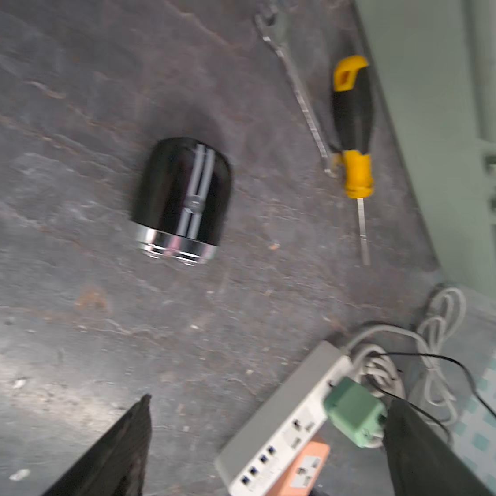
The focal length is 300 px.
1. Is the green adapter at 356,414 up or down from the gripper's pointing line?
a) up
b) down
b
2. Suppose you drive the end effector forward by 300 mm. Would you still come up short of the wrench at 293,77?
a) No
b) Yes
a
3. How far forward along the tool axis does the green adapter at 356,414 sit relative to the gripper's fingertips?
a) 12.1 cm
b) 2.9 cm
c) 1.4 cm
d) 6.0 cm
a
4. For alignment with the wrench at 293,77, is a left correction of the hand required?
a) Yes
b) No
b
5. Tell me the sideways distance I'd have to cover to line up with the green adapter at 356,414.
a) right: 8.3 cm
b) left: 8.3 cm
a
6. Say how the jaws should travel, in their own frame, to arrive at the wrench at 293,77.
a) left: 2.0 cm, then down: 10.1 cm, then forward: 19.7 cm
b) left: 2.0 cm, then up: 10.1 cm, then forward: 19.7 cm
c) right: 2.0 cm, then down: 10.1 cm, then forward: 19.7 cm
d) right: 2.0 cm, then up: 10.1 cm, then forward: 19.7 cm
d
